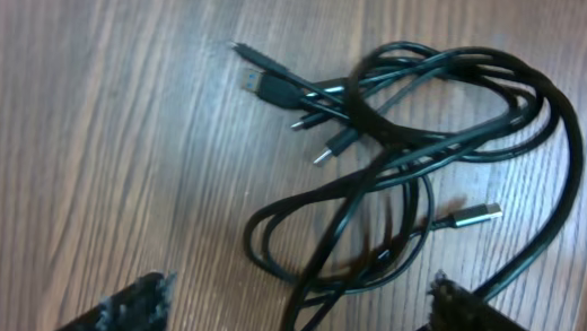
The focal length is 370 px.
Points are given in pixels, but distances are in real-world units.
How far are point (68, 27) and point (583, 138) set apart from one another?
13.64 inches

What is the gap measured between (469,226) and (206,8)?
0.737 ft

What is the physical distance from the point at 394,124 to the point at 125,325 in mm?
196

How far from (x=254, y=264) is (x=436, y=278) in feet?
0.405

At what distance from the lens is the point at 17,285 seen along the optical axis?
244 millimetres

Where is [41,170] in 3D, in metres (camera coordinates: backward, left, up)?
(-0.240, 0.163, -0.003)

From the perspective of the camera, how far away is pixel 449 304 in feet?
0.291

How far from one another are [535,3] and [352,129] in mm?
148

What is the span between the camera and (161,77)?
0.237 meters

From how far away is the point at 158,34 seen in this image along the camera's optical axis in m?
0.236

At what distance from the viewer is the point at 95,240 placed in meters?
0.243

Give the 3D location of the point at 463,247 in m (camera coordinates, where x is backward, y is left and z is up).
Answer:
(-0.244, -0.116, -0.056)

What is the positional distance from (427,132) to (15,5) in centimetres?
27.2

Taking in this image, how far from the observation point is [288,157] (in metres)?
0.240

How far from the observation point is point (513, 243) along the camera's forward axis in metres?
0.245

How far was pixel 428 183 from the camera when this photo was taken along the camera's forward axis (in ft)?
0.788

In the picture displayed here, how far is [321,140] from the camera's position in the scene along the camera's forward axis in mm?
240

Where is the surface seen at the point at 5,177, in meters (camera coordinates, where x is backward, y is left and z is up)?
(-0.240, 0.186, -0.008)
